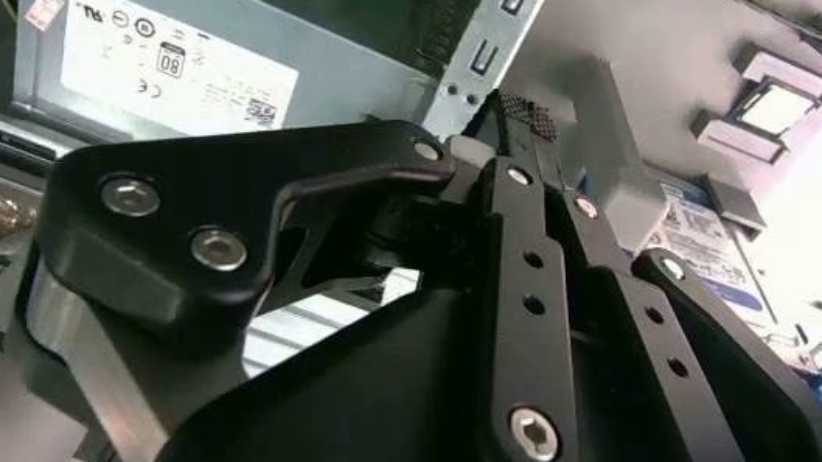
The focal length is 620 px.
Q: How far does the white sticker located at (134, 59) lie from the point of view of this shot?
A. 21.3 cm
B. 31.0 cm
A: A
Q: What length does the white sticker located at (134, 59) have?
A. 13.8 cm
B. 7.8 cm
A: B
